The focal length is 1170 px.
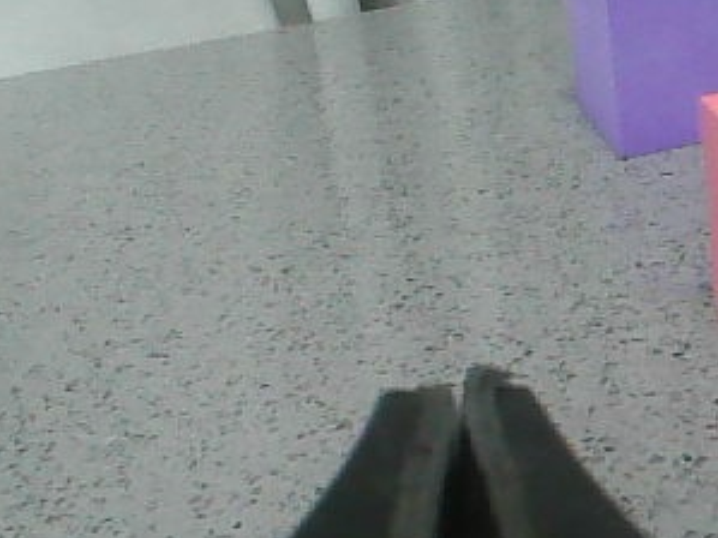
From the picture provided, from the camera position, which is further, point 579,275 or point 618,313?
point 579,275

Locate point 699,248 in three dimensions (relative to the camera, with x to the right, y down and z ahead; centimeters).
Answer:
(9.6, -0.6, 32.5)

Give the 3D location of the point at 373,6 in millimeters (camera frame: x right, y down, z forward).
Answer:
(8, -150, 663)

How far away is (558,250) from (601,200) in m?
0.034

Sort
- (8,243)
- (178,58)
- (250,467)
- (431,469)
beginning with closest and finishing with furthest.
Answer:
(431,469) < (250,467) < (8,243) < (178,58)

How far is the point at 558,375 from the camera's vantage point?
28.2 cm

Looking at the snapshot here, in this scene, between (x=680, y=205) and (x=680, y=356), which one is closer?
(x=680, y=356)

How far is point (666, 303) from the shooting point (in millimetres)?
301

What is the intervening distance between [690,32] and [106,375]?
0.209 metres

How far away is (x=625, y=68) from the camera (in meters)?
0.376

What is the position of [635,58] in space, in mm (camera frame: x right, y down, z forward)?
(90, -68, 375)

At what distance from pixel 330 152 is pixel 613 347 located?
0.623ft

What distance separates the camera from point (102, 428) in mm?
304

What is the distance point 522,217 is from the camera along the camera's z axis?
36.5cm

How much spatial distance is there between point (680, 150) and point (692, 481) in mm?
176

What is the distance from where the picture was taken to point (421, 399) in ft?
0.357

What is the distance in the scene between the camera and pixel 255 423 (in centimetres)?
29.0

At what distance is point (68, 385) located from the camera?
327 millimetres

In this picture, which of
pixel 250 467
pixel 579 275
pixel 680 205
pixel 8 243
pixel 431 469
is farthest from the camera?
pixel 8 243

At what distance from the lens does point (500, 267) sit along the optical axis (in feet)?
1.106

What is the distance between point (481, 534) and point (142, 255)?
31.4 cm

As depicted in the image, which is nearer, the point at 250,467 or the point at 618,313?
the point at 250,467

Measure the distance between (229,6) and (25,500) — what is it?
15.71 inches
